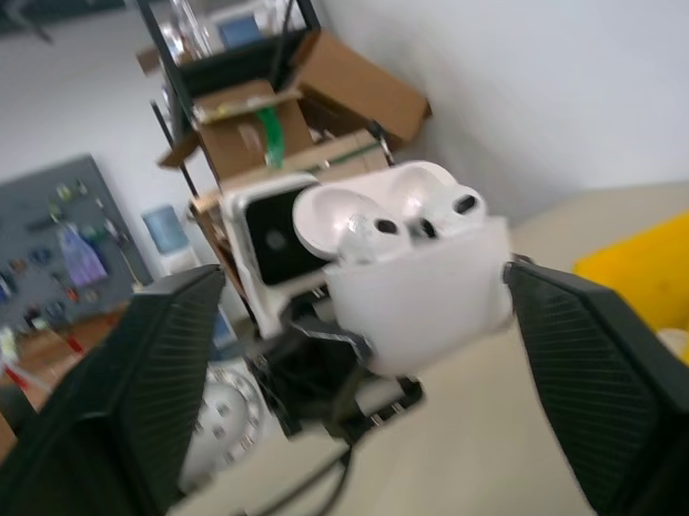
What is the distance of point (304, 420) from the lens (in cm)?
17.8

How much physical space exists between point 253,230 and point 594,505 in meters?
0.15

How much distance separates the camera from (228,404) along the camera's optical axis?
0.25 meters

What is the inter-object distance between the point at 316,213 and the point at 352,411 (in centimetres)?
8.3

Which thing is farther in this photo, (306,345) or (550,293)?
(306,345)

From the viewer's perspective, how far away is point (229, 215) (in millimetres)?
184

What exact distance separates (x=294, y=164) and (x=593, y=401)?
100.1 centimetres

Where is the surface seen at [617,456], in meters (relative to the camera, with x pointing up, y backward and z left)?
(-0.030, -0.066, -0.041)

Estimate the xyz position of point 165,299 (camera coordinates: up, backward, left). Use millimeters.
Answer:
(-7, -74, 30)

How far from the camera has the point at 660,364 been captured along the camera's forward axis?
0.200 ft

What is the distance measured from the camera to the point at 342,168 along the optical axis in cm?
106.8

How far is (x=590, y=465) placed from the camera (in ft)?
0.23

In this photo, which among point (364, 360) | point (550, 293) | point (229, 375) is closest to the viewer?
point (550, 293)

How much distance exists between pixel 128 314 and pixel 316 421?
0.12m

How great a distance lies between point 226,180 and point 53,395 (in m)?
1.01

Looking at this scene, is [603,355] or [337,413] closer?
[603,355]

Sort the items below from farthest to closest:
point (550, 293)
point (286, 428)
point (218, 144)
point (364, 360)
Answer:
point (218, 144) > point (286, 428) > point (364, 360) > point (550, 293)

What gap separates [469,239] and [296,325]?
0.286ft

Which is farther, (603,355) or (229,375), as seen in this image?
(229,375)

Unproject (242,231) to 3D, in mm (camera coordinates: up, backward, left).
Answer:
(11, -182, 43)

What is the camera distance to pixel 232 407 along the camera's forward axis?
25.2 centimetres

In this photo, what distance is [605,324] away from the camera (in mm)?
68

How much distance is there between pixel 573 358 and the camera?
7.5 centimetres
